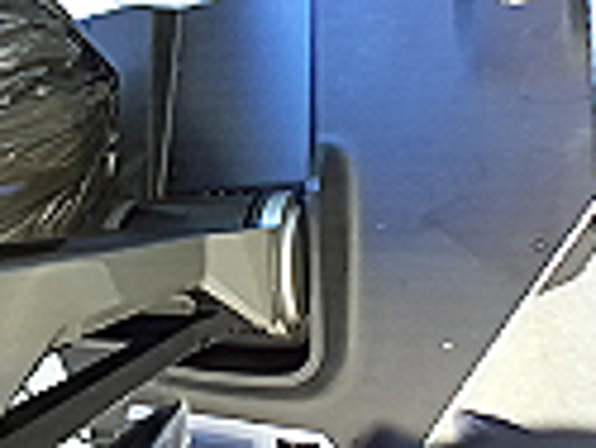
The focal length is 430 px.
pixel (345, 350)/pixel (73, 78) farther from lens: Pixel (345, 350)
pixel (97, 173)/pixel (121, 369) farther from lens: Pixel (97, 173)
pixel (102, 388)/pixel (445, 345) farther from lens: Pixel (445, 345)
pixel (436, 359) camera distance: 0.36 metres
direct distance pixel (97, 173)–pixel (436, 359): 0.33 metres
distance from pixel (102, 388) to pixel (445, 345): 0.27 metres
